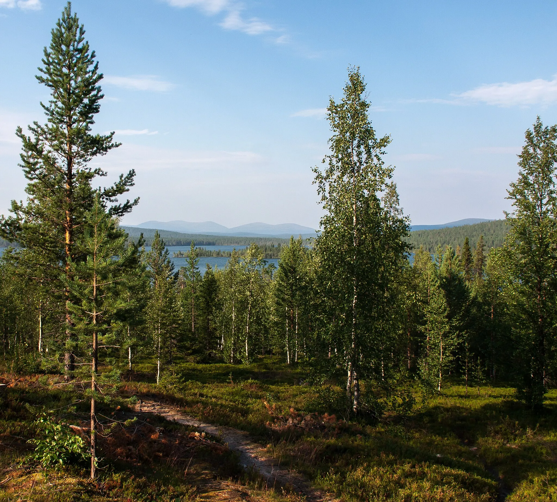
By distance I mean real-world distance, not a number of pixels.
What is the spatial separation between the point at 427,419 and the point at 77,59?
2952 cm

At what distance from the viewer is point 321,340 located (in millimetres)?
15562

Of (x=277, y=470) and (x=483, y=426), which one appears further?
(x=483, y=426)

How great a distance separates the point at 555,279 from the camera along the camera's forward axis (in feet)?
61.2

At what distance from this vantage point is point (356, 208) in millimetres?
14961

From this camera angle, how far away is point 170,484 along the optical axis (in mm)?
8922

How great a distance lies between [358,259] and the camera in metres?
14.3

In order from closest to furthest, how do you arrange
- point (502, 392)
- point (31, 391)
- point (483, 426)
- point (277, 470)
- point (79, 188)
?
point (277, 470), point (31, 391), point (79, 188), point (483, 426), point (502, 392)

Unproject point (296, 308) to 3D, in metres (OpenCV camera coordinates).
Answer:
(1.99, 6.57, 36.69)

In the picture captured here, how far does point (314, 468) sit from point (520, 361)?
670 inches

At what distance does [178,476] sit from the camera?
939 cm

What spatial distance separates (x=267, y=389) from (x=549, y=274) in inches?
805

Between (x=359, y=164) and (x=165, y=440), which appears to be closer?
(x=165, y=440)

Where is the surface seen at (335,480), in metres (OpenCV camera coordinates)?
(1.84, 7.37, 10.39)

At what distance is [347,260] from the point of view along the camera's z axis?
14.8m

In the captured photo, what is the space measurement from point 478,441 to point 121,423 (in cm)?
1796

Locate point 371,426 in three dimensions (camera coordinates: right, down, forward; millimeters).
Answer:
(4322, 8151, 15062)

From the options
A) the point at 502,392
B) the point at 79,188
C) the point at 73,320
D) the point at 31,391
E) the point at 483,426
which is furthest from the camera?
the point at 502,392

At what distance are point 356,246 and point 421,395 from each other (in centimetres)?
1950

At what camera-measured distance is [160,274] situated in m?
27.1

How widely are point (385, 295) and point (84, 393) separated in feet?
43.4

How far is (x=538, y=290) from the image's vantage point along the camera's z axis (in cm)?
1928

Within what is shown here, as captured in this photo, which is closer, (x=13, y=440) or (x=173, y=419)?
(x=13, y=440)
